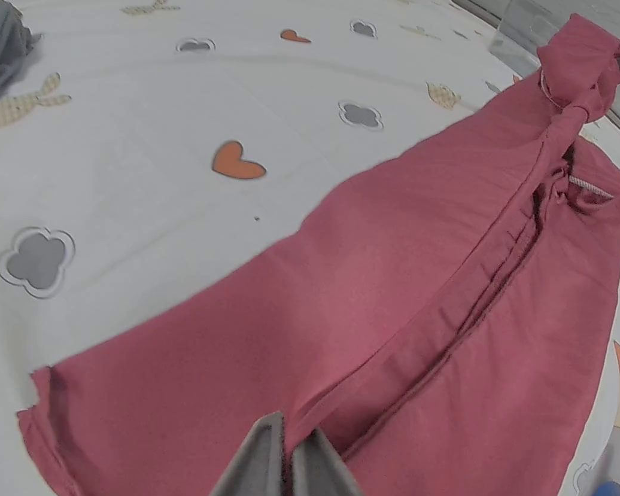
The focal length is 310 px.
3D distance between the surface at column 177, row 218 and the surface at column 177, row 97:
13 centimetres.
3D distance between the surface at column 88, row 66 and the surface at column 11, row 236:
21 centimetres.
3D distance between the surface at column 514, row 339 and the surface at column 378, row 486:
13 centimetres.
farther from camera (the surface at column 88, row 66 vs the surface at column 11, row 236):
The surface at column 88, row 66.
